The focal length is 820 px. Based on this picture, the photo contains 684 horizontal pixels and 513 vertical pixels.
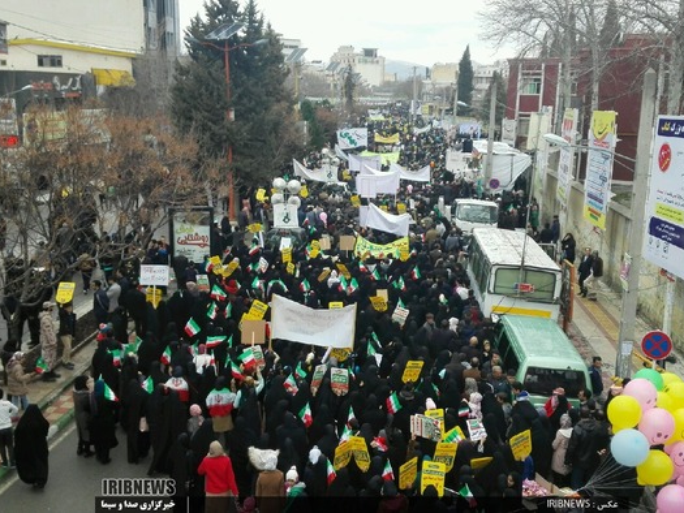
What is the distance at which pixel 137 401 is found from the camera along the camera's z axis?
448 inches

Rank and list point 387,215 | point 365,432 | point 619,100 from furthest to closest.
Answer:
point 619,100
point 387,215
point 365,432

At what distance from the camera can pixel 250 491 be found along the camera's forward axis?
1047 centimetres

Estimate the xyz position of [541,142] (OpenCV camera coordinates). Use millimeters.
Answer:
(7414, -4239, 30436)

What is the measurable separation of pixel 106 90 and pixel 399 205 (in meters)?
26.8

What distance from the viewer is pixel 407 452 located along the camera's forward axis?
10178 mm

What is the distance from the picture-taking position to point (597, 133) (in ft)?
63.7

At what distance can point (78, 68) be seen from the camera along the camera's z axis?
5362 centimetres

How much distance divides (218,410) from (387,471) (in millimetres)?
3266

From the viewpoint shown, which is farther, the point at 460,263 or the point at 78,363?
the point at 460,263

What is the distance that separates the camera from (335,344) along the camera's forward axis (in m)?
13.5

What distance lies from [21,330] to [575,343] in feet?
38.0

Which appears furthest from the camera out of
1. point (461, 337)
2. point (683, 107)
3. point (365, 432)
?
point (683, 107)

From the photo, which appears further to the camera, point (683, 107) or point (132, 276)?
point (683, 107)

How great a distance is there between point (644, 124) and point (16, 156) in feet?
46.9

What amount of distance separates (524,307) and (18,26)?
51.0 meters

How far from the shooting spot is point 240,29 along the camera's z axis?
1252 inches

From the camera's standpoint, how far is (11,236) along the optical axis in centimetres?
2300

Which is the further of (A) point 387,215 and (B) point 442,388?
(A) point 387,215

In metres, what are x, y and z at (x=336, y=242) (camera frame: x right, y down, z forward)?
(-0.14, -0.38, 22.64)

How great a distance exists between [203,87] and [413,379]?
23045 millimetres

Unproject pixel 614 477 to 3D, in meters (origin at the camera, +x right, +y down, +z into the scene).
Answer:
(3.11, 2.52, 9.32)

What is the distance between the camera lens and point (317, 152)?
5221 centimetres
